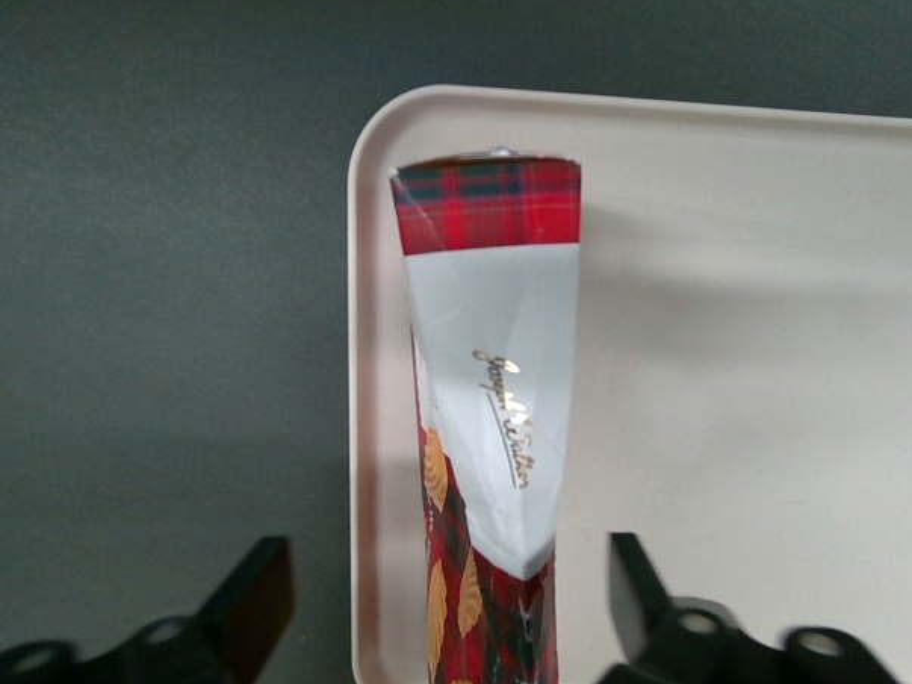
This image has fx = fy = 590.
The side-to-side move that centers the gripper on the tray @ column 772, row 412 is 13.5 cm to the right.
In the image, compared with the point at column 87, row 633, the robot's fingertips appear higher.
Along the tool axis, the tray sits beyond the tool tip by 9.0 cm.
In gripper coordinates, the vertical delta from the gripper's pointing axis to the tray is 1.3 cm up.
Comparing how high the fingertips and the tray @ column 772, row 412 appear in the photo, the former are lower.
